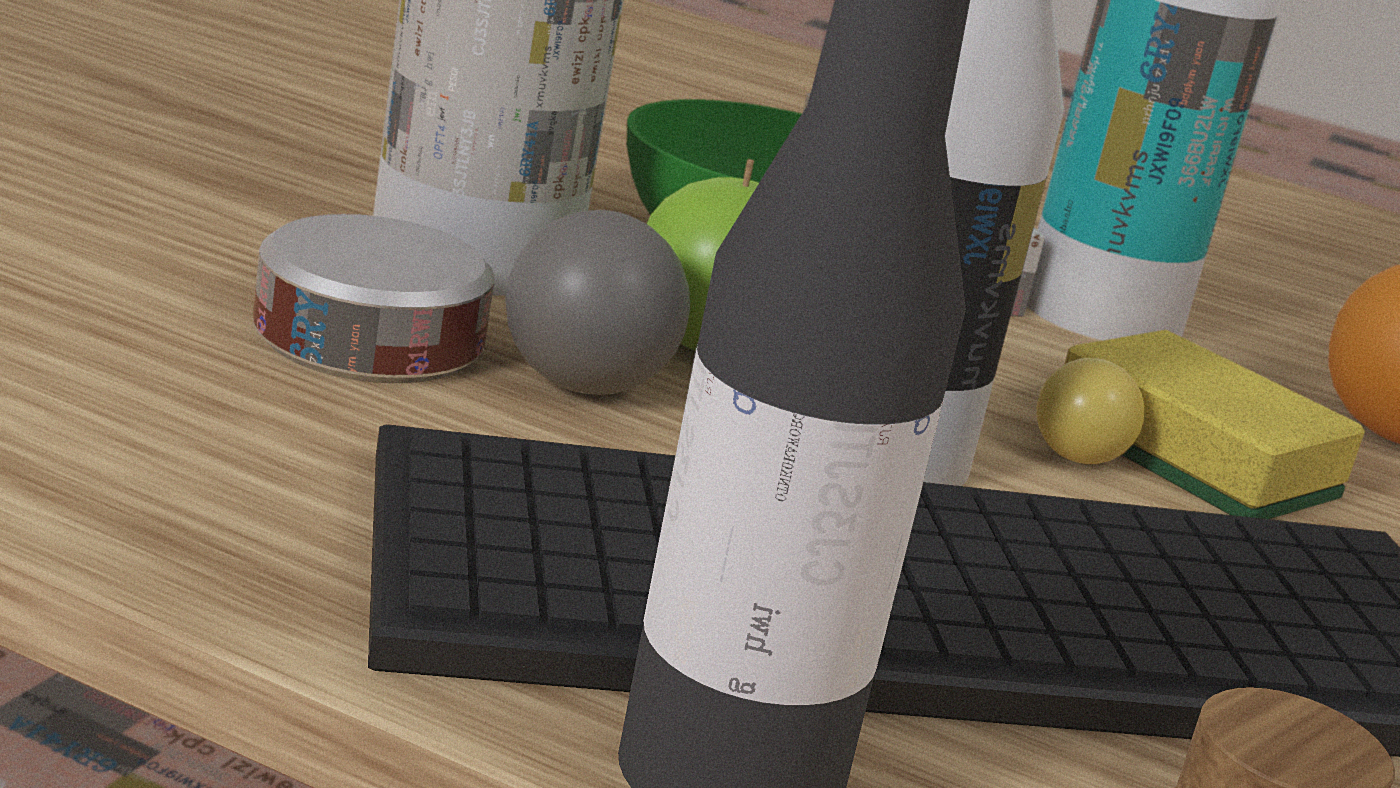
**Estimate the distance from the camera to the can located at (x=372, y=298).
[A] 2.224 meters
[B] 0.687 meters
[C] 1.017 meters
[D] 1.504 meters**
B

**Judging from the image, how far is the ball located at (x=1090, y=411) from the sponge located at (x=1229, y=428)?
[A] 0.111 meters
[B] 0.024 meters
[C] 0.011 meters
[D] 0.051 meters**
D

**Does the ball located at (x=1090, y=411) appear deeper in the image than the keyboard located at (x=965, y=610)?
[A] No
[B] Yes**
B

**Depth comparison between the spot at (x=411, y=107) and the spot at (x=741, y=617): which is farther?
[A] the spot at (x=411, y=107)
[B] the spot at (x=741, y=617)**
A

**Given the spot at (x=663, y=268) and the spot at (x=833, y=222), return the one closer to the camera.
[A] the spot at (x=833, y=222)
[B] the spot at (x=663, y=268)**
A

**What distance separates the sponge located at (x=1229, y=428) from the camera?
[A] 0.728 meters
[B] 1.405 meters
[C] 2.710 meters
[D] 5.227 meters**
A

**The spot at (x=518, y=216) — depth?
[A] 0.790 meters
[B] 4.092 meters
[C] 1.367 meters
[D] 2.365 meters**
A

